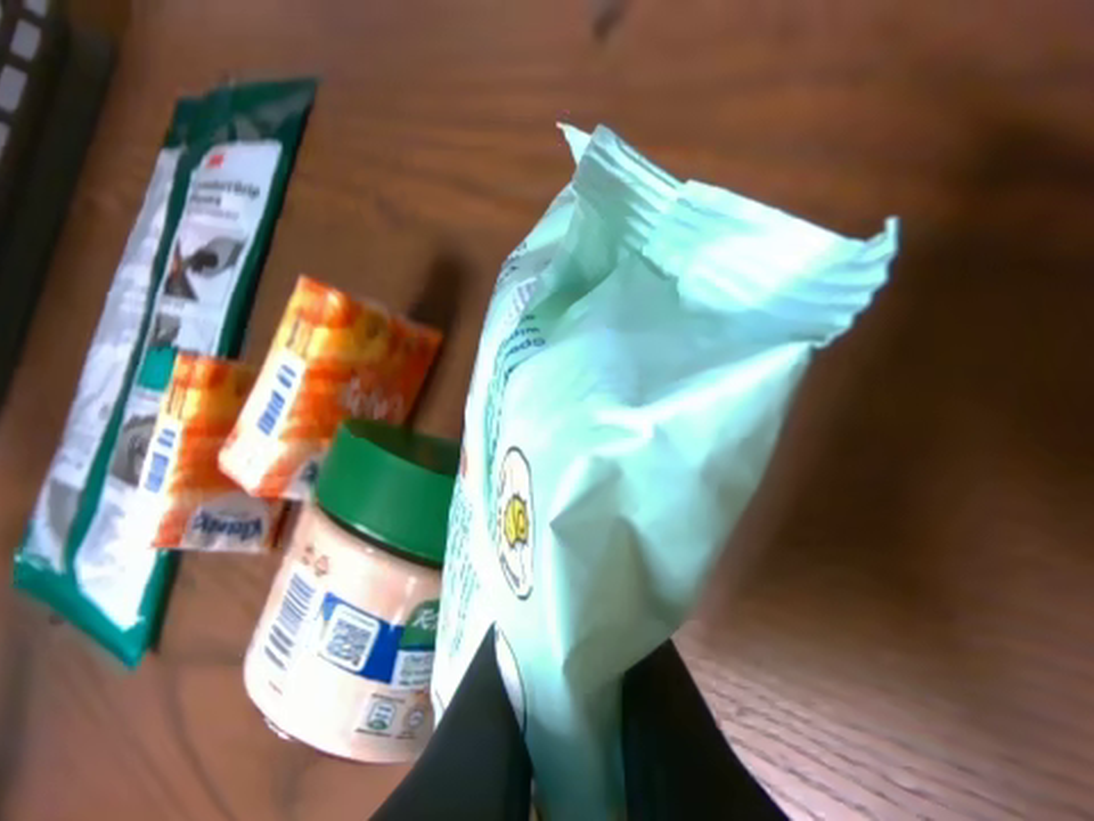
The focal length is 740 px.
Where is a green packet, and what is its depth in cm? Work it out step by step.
Location: (183, 293)
Edge pixels: (77, 622), (235, 84)
Span in the image = √((235 − 77)² + (622 − 84)²) = 561 px
Physical span ≈ 29.8 cm
Distance from the camera = focal length × physical span / span in the image = 740 × 29.8 / 561 = 39.3 cm
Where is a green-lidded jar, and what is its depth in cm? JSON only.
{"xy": [338, 657], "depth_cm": 19.3}
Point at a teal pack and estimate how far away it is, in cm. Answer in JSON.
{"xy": [577, 534], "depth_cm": 7.2}
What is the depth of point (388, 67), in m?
0.339
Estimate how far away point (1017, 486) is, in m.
0.171
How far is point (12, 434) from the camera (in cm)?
48.7
